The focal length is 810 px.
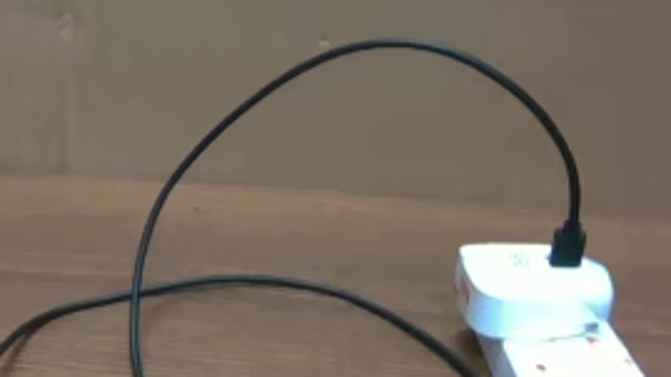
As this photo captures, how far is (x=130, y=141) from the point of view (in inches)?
24.24

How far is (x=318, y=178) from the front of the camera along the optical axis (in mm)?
636

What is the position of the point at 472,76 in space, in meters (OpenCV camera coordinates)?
(0.093, -0.080, 0.614)

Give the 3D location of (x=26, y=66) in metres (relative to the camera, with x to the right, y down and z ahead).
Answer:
(-0.236, -0.095, 0.590)

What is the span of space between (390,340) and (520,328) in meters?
0.070

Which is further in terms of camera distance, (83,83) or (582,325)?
(83,83)

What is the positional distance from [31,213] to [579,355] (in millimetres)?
360

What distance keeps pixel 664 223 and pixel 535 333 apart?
264 mm

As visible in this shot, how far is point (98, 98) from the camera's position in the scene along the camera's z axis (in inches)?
23.71

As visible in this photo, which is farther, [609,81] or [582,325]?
[609,81]

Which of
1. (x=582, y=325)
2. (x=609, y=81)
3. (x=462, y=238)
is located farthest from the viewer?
(x=609, y=81)

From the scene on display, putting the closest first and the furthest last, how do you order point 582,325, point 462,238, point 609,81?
point 582,325 < point 462,238 < point 609,81

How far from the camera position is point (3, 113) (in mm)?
602

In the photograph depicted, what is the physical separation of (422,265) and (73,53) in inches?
11.68

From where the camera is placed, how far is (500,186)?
0.645 meters

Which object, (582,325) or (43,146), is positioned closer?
(582,325)

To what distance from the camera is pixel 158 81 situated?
1.970 ft

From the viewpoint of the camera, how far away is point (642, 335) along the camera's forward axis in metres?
0.492

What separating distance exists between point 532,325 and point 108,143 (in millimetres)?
350

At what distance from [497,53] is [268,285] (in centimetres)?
24.3

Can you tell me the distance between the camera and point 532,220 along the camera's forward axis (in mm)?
620

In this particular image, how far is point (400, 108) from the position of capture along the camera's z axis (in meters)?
0.619

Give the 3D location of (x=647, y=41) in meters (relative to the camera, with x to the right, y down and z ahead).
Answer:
(0.206, -0.100, 0.610)
